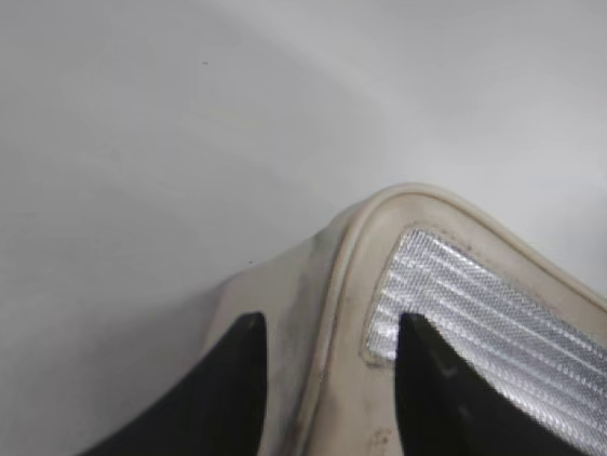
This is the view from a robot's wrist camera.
Operator: depth from camera for the spot at pixel column 415, row 216
No need to be exact.
Robot: 0.16m
Operator: What is the distance between the camera and the spot at pixel column 202, row 427? No need to be exact.
Robot: 0.08m
Operator: distance from camera to the spot at pixel column 528, row 94? No need to be exact.
Robot: 0.38m
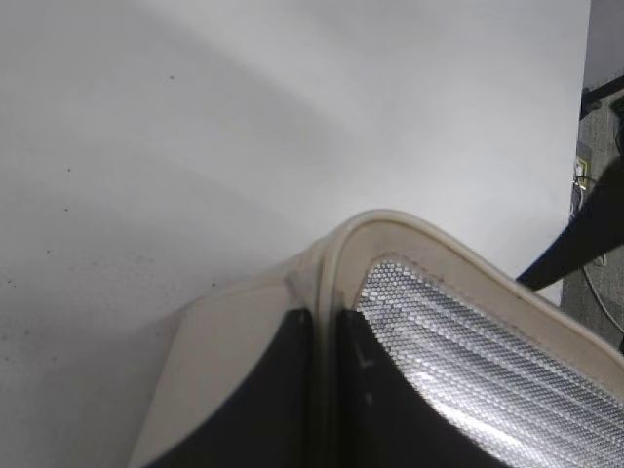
Operator: depth from camera for the spot at pixel column 331, row 437
No need to be exact.
Robot: 0.10m
Operator: What is the distance between the camera and the spot at pixel column 275, row 352? No need to be exact.
Robot: 0.10m
Operator: distance from camera to the spot at pixel column 538, row 177? No need to be exact.
Robot: 0.39m
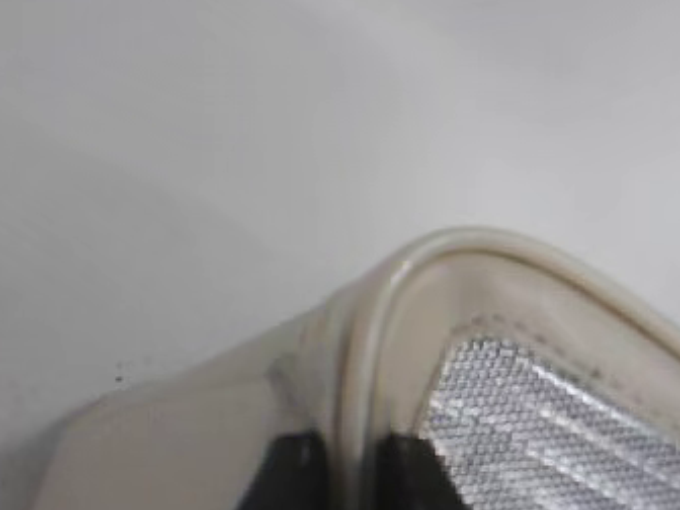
Operator: depth from camera for the spot at pixel column 286, row 253
No need to be exact.
Robot: 0.28m
Operator: What is the distance between the camera and the spot at pixel column 519, row 199? No need to be exact.
Robot: 0.32m
Operator: distance from camera to the spot at pixel column 83, row 193? No need to be exact.
Robot: 0.26m
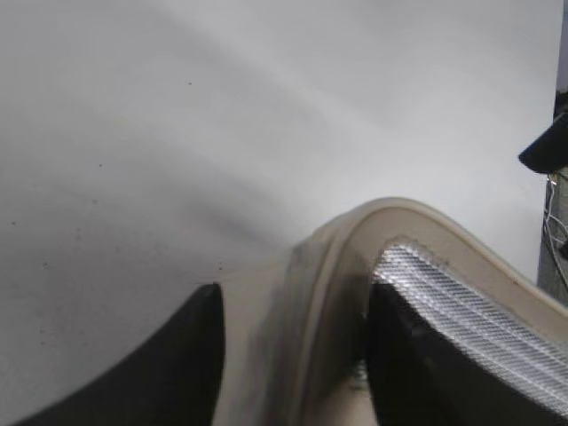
Operator: depth from camera for the spot at pixel column 214, row 35
No need to be exact.
Robot: 0.29m
Operator: What is the distance between the camera and the spot at pixel column 95, row 334? No need to be exact.
Robot: 0.22m
Operator: distance from camera to the spot at pixel column 278, row 253? No need to be exact.
Robot: 0.27m
